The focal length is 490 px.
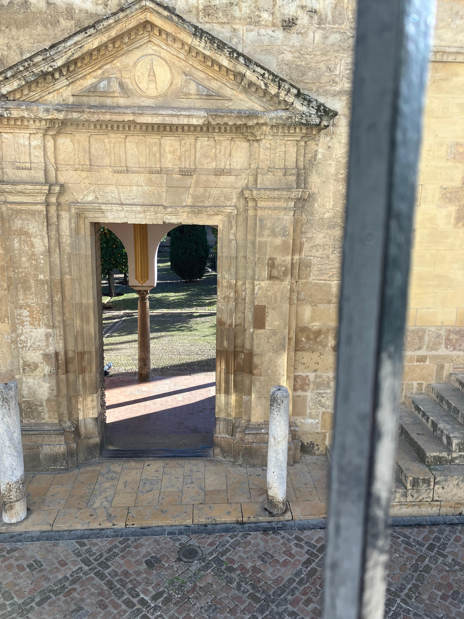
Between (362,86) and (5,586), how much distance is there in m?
5.48

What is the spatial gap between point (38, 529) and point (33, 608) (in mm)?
1174

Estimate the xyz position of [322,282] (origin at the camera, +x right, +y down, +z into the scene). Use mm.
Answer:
(1221, -368, 6645)

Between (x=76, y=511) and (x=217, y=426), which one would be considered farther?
(x=217, y=426)

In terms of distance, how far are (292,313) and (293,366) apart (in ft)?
2.52

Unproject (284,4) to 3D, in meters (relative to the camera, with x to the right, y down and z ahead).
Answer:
(0.63, -3.65, 5.91)

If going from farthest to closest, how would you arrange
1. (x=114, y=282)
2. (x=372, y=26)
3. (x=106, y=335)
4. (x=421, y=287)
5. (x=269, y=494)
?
(x=114, y=282) → (x=106, y=335) → (x=421, y=287) → (x=269, y=494) → (x=372, y=26)

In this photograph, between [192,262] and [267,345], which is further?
[192,262]

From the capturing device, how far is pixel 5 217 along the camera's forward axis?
6016 mm

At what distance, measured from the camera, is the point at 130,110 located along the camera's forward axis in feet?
18.9

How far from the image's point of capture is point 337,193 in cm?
641

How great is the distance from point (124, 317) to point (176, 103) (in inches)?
466

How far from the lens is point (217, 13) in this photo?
5.90 m

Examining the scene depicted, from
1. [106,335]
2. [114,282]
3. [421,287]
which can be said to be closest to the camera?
[421,287]

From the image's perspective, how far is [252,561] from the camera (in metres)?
5.11

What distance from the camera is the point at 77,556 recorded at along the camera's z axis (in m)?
5.17

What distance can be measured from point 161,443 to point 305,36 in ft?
19.7

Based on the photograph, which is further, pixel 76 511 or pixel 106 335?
pixel 106 335

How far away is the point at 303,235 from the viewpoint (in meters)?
6.48

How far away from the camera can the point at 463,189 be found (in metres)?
6.60

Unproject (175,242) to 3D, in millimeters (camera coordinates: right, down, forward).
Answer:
(-2871, -3435, 25219)

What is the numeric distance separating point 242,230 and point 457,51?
11.4 feet

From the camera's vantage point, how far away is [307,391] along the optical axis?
22.8 ft
